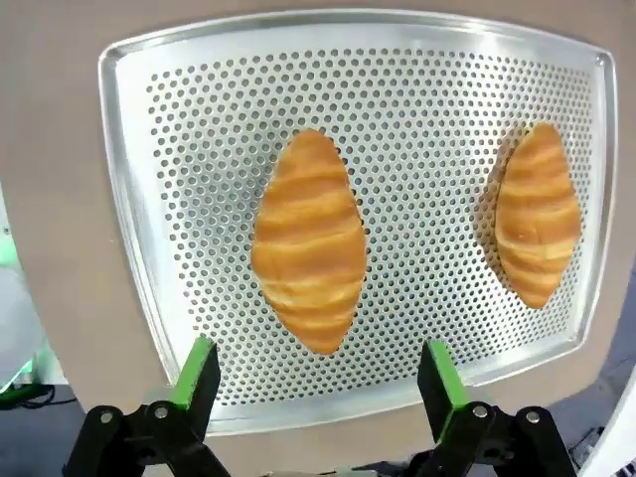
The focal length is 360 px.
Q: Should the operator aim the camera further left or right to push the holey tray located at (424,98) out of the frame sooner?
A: left
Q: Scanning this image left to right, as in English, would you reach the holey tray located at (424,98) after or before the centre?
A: after
